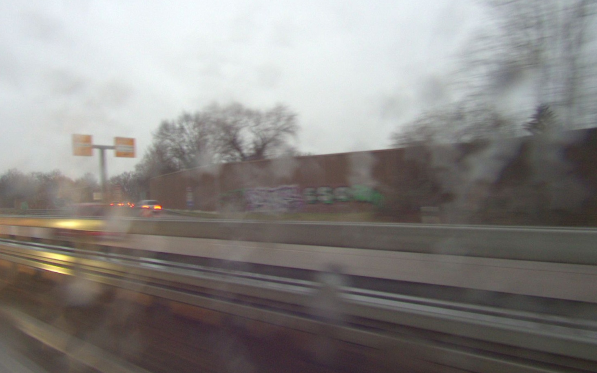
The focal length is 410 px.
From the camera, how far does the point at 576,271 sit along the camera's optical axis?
7.69 ft

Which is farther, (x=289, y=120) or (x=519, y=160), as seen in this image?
(x=289, y=120)

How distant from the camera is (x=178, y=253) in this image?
1094 centimetres

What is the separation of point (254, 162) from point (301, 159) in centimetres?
511

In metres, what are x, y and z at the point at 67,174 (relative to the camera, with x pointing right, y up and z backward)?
(-20.38, 1.09, -34.19)

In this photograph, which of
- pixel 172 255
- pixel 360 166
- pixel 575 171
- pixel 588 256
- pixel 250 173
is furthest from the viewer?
pixel 250 173

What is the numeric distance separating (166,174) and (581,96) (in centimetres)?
5011

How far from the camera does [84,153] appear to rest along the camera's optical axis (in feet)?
114

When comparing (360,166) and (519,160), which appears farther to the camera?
(360,166)

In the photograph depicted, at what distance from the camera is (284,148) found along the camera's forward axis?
4434 cm

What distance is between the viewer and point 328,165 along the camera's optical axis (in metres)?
34.1

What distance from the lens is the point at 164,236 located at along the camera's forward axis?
4407mm

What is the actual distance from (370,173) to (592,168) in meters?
15.3

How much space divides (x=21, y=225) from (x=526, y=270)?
8075 millimetres

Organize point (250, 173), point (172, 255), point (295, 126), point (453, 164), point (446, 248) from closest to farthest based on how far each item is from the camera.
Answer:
point (446, 248), point (172, 255), point (453, 164), point (250, 173), point (295, 126)

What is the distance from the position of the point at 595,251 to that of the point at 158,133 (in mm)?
62704

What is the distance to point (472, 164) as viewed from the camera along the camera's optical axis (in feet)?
93.4

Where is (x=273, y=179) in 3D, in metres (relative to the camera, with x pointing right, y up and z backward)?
(-2.37, 0.58, -37.20)

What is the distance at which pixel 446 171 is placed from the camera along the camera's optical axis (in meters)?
23.9

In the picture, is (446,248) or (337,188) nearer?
(446,248)

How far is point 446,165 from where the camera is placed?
79.8 ft

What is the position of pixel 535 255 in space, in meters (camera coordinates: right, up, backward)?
(1.32, -0.38, -2.42)

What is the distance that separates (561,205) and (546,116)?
4.84 metres
